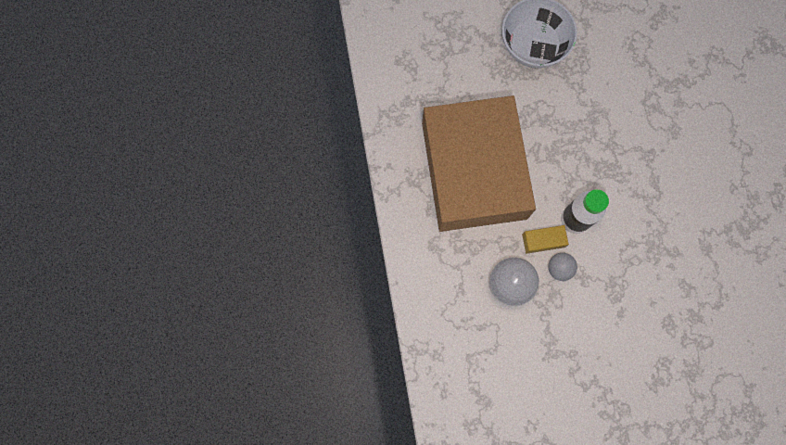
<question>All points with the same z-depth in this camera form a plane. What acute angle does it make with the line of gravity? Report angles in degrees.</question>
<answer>approximately 78 degrees</answer>
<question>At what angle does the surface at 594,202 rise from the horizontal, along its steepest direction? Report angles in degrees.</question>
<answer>approximately 0 degrees</answer>
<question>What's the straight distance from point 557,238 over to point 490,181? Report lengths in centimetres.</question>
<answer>approximately 12.7 centimetres</answer>
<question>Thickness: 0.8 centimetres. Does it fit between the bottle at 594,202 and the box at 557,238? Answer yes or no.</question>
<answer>no</answer>
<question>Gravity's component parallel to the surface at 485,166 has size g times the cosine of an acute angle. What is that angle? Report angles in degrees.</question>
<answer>approximately 90 degrees</answer>
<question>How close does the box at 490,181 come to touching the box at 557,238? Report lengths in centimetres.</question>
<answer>approximately 2.0 centimetres</answer>
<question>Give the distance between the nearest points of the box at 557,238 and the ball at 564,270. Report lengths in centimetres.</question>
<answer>approximately 0.9 centimetres</answer>
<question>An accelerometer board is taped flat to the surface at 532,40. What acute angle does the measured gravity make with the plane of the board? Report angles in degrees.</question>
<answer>approximately 90 degrees</answer>
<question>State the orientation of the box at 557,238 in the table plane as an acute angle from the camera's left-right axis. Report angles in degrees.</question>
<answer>approximately 9 degrees</answer>
